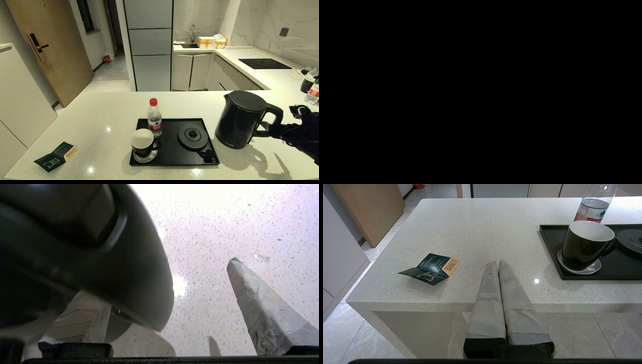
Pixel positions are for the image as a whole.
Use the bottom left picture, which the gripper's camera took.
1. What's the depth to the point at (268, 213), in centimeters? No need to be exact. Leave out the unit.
27
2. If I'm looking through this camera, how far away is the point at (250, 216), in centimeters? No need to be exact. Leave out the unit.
27
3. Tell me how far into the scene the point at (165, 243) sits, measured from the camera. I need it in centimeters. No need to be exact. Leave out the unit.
27
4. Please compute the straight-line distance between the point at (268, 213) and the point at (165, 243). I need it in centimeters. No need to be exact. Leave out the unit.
18
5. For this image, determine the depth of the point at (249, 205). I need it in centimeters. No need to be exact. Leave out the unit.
28
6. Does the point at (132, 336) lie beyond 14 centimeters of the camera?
Yes
